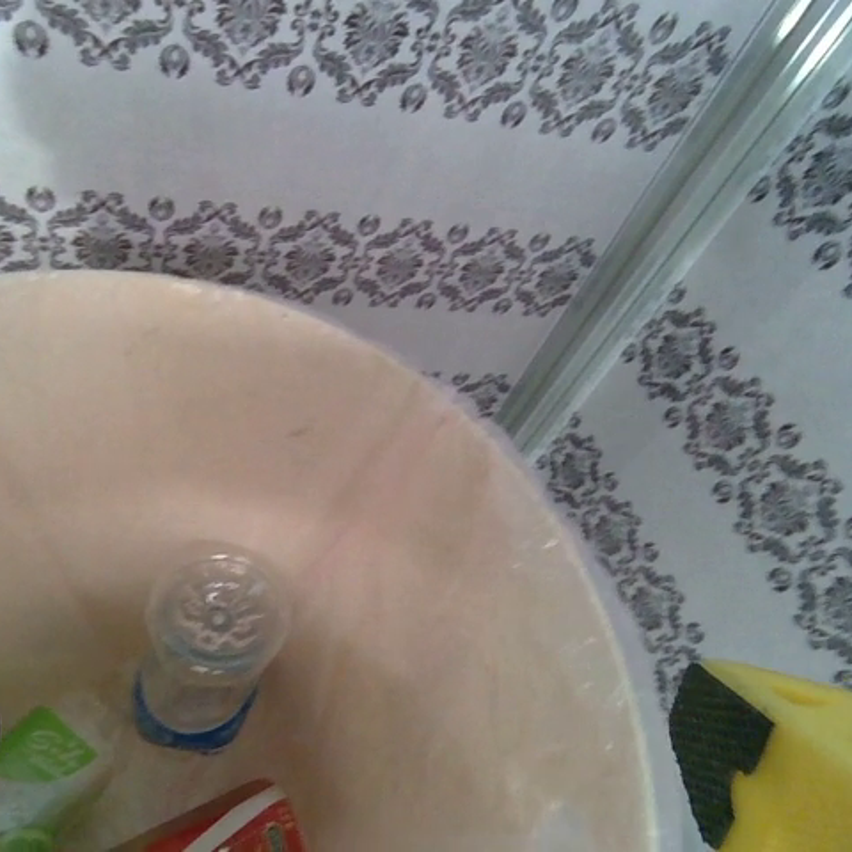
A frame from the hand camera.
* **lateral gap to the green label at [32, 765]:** Left by 15 centimeters.
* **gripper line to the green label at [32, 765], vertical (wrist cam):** Down by 22 centimeters.
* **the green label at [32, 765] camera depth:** 34 centimeters.
